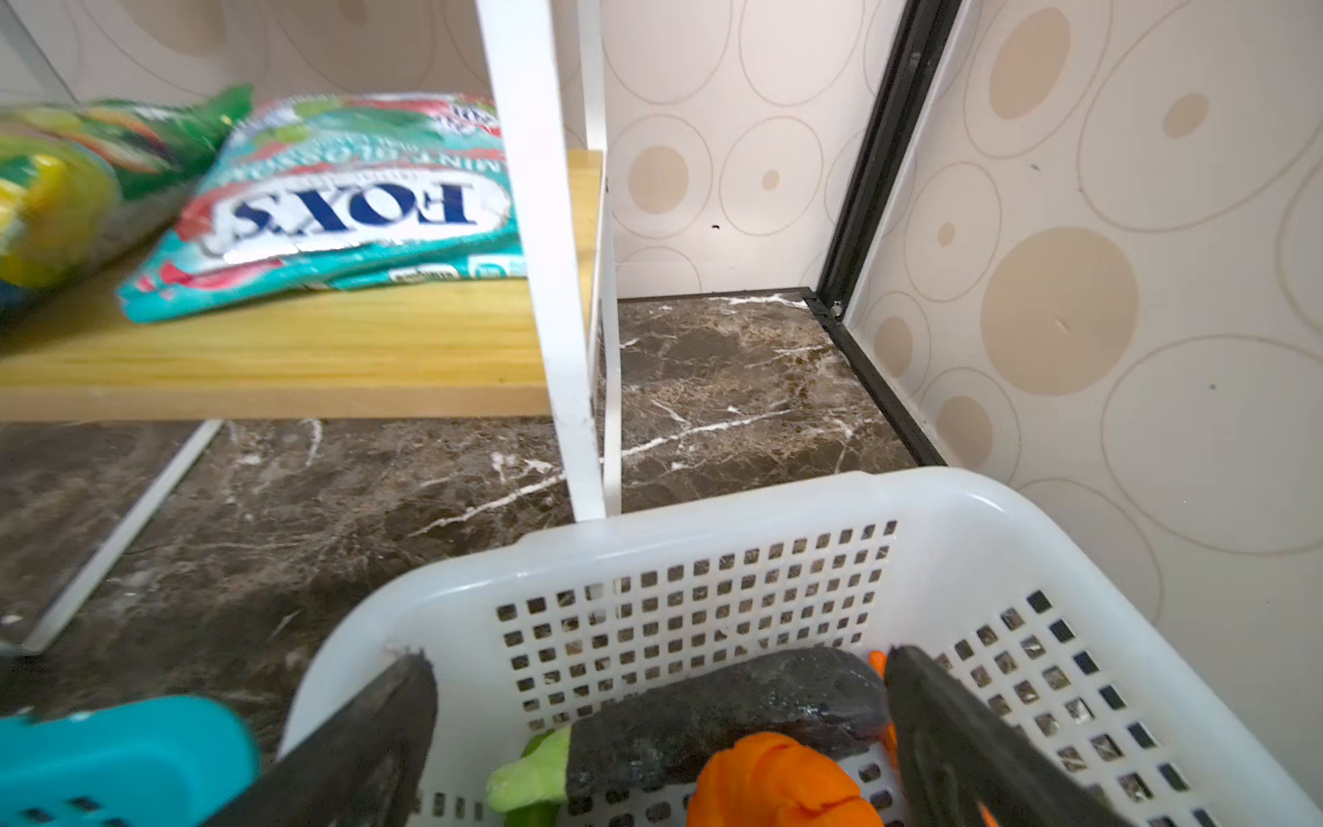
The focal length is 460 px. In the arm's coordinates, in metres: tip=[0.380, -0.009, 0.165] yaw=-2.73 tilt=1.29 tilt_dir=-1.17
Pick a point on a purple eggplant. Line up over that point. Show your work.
Purple eggplant: at (721, 708)
Spot straight below the gripper: (646, 796)
Error right in the picture ≈ 0.030 m
Error up in the picture ≈ 0.025 m
Picture right, in the arm's axes = (cos(yaw), sin(yaw)) = (cos(-2.73), sin(-2.73)) = (-0.916, -0.400)
Picture up, in the arm's axes = (-sin(yaw), cos(yaw)) = (0.400, -0.916)
Move = error right · picture right + error up · picture up = 0.030 · (-0.916, -0.400) + 0.025 · (0.400, -0.916) = (-0.017, -0.035) m
Goal = tip + move = (0.380, -0.009) + (-0.017, -0.035) = (0.363, -0.044) m
Distance to move = √((-0.017)² + (-0.035)²) = 0.039 m
Already lined up (within 0.02 m)? 0.039 ≥ 0.02, so no
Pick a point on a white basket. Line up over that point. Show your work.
White basket: at (714, 528)
Spot straight below the gripper: (646, 796)
Error right in the picture ≈ 0.024 m
Error up in the picture ≈ 0.064 m
Picture right, in the arm's axes = (cos(yaw), sin(yaw)) = (cos(-2.73), sin(-2.73)) = (-0.916, -0.400)
Picture up, in the arm's axes = (-sin(yaw), cos(yaw)) = (0.400, -0.916)
Move = error right · picture right + error up · picture up = 0.024 · (-0.916, -0.400) + 0.064 · (0.400, -0.916) = (0.004, -0.068) m
Goal = tip + move = (0.380, -0.009) + (0.004, -0.068) = (0.384, -0.077) m
Distance to move = √(0.004² + (-0.068)²) = 0.068 m
Already lined up (within 0.02 m)? 0.068 ≥ 0.02, so no
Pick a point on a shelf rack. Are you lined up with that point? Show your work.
Shelf rack: at (322, 360)
Spot straight below the gripper: (646, 796)
Error right in the picture ≈ -0.100 m
Error up in the picture ≈ 0.076 m
Picture right, in the arm's axes = (cos(yaw), sin(yaw)) = (cos(-2.73), sin(-2.73)) = (-0.916, -0.400)
Picture up, in the arm's axes = (-sin(yaw), cos(yaw)) = (0.400, -0.916)
Move = error right · picture right + error up · picture up = -0.100 · (-0.916, -0.400) + 0.076 · (0.400, -0.916) = (0.122, -0.030) m
Goal = tip + move = (0.380, -0.009) + (0.122, -0.030) = (0.502, -0.039) m
Distance to move = √(0.122² + (-0.030)²) = 0.126 m
Lined up (within 0.02 m)? 0.126 ≥ 0.02, so no
